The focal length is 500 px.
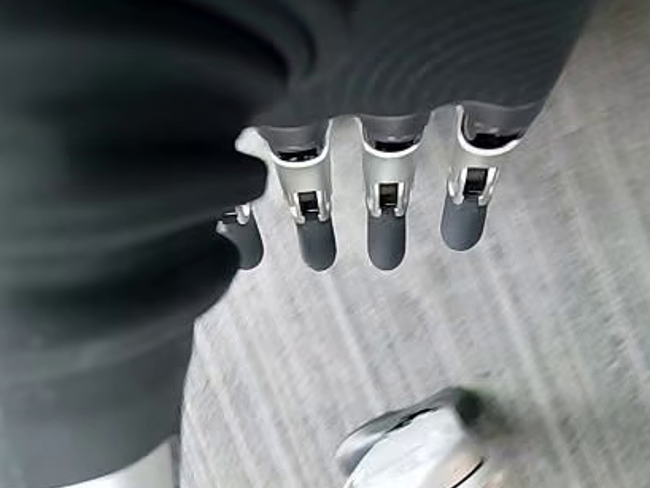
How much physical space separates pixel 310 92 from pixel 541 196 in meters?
0.568

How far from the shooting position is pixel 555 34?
3.47 inches

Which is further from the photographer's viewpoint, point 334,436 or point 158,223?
point 334,436

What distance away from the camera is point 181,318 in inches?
2.50

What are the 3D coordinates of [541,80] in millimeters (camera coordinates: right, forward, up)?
(42, 101, 31)

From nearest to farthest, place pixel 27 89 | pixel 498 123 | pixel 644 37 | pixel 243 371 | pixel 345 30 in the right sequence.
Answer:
pixel 27 89
pixel 345 30
pixel 498 123
pixel 644 37
pixel 243 371

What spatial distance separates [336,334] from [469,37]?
0.600m

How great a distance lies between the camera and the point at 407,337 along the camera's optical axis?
638 mm

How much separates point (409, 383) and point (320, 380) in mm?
122

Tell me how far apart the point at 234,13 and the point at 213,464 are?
746 millimetres

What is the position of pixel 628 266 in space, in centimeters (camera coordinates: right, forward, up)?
(35.0, 56.7, -2.6)

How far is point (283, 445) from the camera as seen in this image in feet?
2.187

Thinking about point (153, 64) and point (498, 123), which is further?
point (498, 123)

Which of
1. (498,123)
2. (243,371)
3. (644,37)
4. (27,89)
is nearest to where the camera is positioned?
(27,89)

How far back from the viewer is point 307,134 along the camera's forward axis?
13.9cm

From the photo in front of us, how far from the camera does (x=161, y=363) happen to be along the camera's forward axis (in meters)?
0.063

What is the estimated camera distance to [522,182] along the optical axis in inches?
23.80

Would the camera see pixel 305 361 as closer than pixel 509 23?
No

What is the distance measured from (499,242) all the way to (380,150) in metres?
0.483

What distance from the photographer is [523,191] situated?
0.604m

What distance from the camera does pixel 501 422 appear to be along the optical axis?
0.603m

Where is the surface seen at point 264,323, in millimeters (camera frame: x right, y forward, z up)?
(-84, 690, -111)
